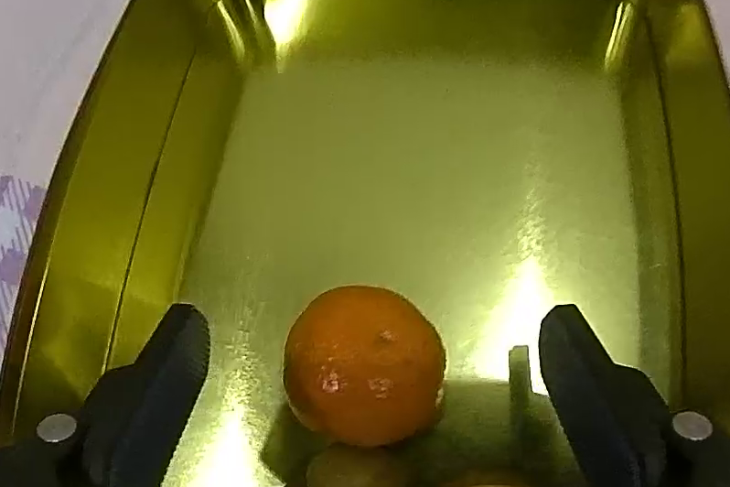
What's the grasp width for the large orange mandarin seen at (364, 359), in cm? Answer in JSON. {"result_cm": 3.7}
